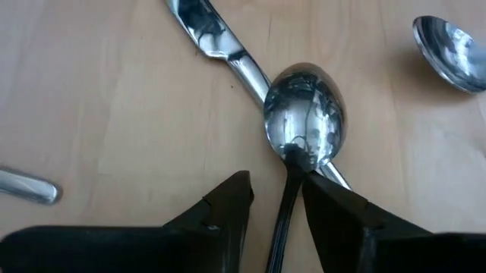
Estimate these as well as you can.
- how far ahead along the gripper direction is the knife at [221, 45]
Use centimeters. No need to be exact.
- Around 2cm.
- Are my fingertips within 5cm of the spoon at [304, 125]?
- Yes.
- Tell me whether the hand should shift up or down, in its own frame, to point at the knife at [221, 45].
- Up.
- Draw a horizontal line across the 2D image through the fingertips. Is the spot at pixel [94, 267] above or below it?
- Below.
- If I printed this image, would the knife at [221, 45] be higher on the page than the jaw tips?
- Yes.
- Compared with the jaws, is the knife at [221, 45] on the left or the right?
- Left.
